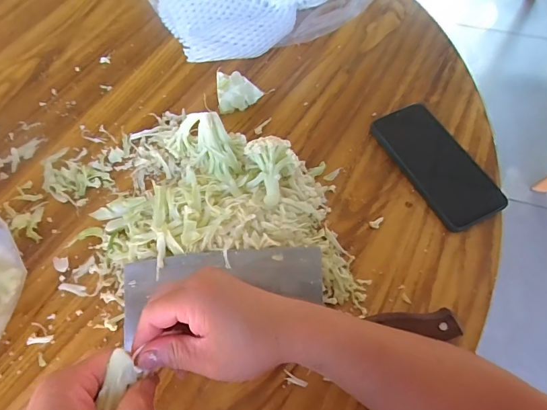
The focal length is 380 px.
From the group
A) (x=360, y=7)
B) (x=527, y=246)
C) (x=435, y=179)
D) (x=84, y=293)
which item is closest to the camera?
(x=84, y=293)

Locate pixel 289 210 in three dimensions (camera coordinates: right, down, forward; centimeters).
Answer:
(1.6, 0.5, 39.4)

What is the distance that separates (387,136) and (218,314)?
1.001 feet

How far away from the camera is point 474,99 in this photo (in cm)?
47.9

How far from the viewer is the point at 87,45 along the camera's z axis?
1.764 feet

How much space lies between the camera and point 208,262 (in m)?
0.371

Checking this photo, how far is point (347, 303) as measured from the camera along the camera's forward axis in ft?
1.237

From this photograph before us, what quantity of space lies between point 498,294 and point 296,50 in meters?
0.909

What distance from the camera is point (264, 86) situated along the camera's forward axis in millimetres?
505

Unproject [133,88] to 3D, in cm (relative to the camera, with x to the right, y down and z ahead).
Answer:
(-18.9, -15.7, 50.3)

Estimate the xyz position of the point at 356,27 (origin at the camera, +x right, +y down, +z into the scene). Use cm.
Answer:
(11.7, -25.2, 54.7)

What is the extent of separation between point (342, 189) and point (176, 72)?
0.277 m

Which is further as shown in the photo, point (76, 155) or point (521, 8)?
point (521, 8)

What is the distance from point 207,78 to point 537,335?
990mm

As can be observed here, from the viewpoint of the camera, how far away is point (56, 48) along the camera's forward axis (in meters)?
0.536

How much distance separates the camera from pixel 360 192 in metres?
0.433

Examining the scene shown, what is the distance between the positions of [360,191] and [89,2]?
1.695 feet

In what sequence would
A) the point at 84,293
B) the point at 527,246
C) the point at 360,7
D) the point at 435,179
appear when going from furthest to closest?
the point at 527,246 → the point at 360,7 → the point at 435,179 → the point at 84,293

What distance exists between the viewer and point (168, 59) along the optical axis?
521 mm

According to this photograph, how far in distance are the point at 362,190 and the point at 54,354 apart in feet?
1.173

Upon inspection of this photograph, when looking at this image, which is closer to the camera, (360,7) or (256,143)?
(256,143)

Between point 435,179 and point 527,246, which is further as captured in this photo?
point 527,246

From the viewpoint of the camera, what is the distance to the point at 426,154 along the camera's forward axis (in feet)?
1.416
